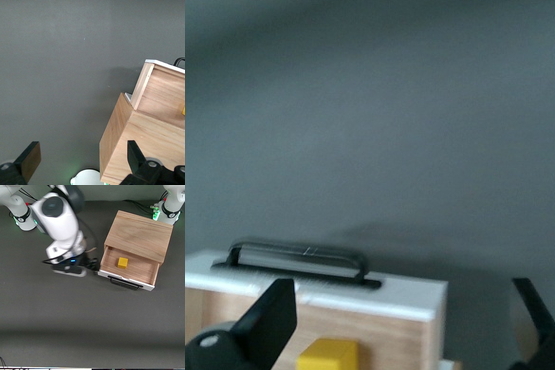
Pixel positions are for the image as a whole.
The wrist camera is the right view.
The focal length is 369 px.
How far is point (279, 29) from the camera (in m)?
0.53
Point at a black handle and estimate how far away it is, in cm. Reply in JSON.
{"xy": [299, 254], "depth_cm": 41.5}
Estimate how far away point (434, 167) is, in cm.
50.3
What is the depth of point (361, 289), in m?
0.39
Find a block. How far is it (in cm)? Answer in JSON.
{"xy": [327, 361], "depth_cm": 38.2}
